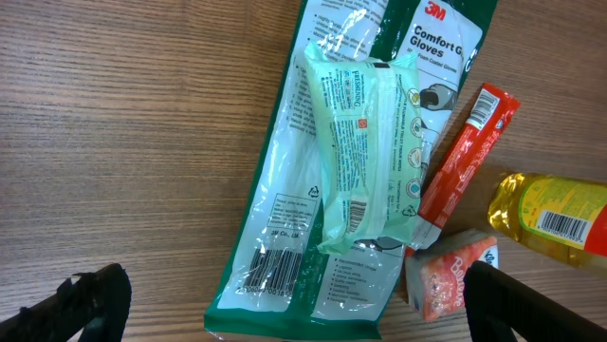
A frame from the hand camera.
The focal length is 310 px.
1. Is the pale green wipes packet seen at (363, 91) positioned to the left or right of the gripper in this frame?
right
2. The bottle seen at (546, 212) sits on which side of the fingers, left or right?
right
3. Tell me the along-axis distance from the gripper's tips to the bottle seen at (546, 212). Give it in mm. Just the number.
122
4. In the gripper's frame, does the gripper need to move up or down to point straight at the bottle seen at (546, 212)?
down
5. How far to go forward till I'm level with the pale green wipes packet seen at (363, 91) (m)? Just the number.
0.110
